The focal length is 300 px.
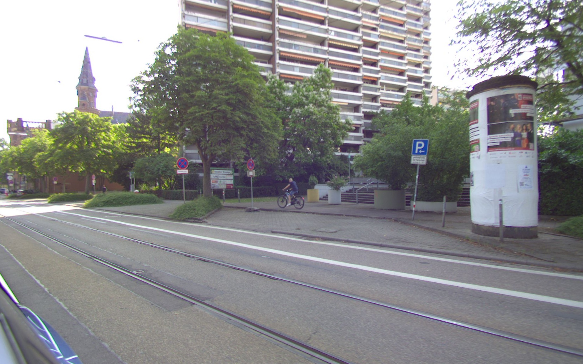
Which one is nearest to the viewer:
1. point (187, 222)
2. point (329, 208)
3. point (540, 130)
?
point (540, 130)

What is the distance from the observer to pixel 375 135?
1939 inches

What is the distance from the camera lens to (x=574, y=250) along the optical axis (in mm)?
6459

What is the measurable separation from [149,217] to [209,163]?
20.2 metres

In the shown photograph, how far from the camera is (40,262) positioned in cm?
649

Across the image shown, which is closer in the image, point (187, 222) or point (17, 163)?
point (187, 222)

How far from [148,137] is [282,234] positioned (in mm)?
33742

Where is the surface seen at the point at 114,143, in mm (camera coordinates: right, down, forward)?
(-21386, -4468, 37439)

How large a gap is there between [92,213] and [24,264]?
17.5m

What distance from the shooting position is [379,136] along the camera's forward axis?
48329 millimetres

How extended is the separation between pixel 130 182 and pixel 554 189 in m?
40.8

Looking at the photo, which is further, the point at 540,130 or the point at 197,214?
the point at 197,214

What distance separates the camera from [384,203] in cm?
1970

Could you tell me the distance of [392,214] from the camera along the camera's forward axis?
13757 mm

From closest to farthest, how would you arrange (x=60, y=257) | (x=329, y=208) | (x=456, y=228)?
(x=60, y=257) < (x=456, y=228) < (x=329, y=208)

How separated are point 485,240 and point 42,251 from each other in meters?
11.5

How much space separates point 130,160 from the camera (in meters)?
37.9

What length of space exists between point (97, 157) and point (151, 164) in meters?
7.23

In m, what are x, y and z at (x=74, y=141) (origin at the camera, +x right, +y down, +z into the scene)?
(-23.28, -4.25, 33.15)

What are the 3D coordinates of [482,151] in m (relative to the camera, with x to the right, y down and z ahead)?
(7.95, -1.18, 12.33)

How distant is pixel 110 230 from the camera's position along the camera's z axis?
11526 mm

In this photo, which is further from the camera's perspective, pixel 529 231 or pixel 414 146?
pixel 414 146

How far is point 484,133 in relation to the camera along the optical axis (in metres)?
12.8
